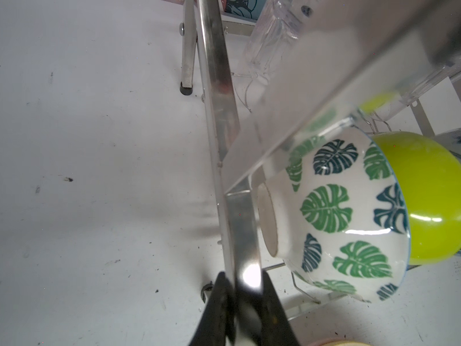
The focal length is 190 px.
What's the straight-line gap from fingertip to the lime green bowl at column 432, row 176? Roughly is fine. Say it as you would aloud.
One hundred forty millimetres.
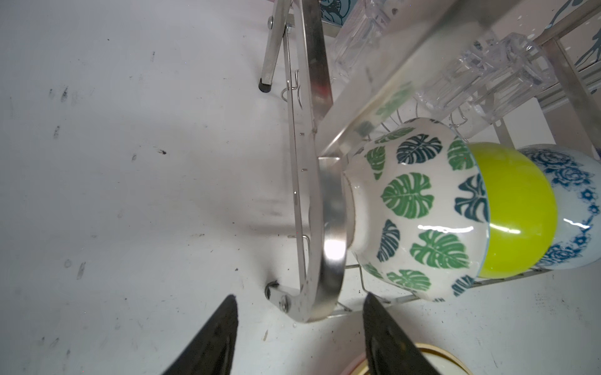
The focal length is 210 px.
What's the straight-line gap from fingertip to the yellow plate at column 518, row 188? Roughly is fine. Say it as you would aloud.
One hundred sixty millimetres.
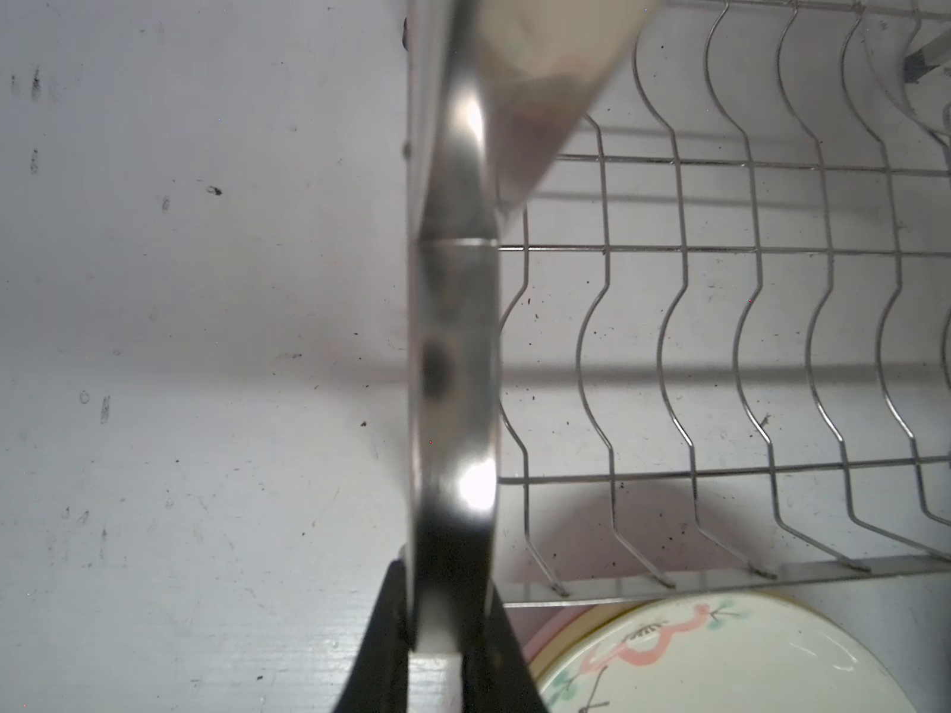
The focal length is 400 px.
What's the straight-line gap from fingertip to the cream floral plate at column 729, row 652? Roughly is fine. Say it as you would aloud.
One hundred fifty-nine millimetres.
